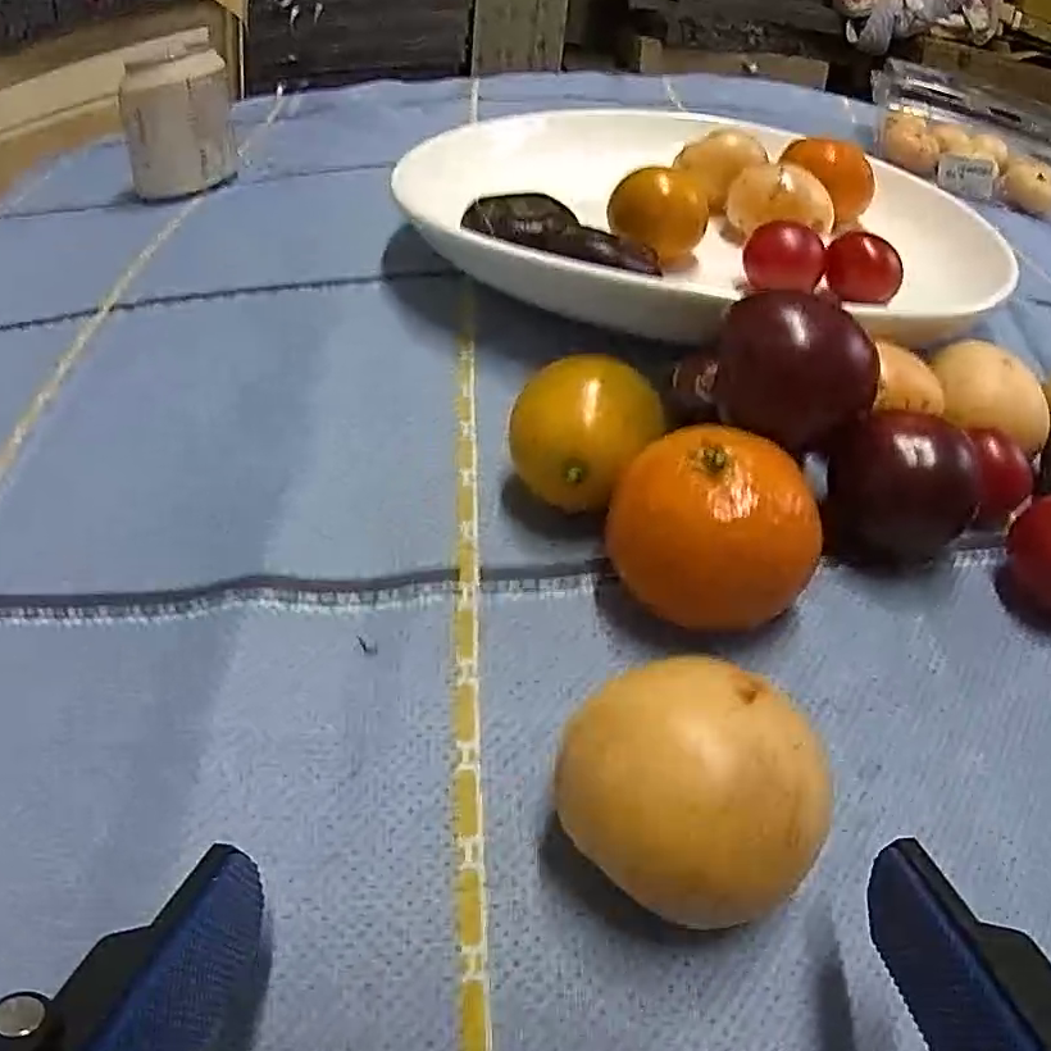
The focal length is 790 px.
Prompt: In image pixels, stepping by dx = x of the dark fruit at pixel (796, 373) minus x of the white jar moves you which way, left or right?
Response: Right.

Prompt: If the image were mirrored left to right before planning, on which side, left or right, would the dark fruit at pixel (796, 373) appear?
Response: Left.

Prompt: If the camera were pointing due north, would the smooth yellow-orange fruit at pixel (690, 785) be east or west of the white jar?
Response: East.

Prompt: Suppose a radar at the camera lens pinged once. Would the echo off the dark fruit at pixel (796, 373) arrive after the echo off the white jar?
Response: No.

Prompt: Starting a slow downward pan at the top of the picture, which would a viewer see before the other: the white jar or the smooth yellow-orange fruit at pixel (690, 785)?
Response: The white jar.

